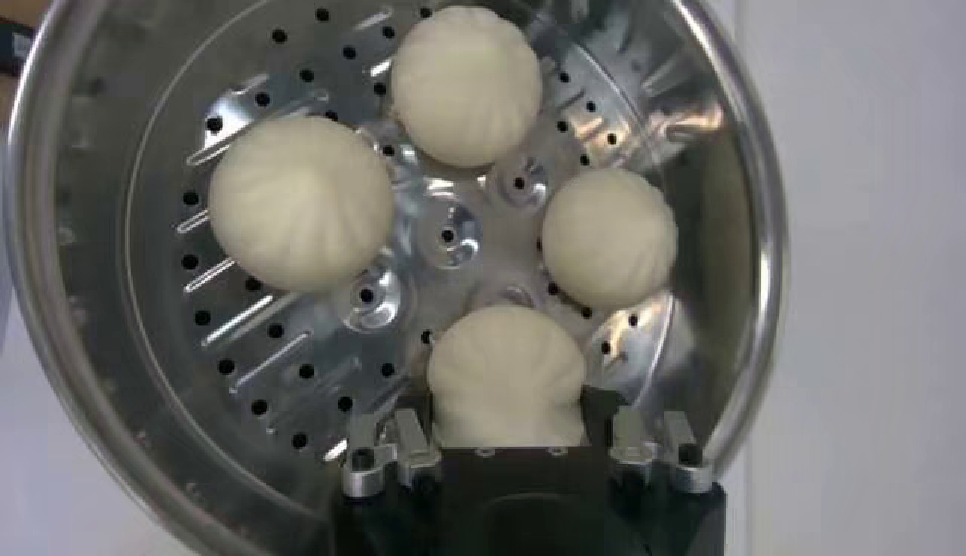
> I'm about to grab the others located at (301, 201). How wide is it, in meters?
0.068 meters.
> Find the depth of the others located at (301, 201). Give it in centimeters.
18.7 centimeters.
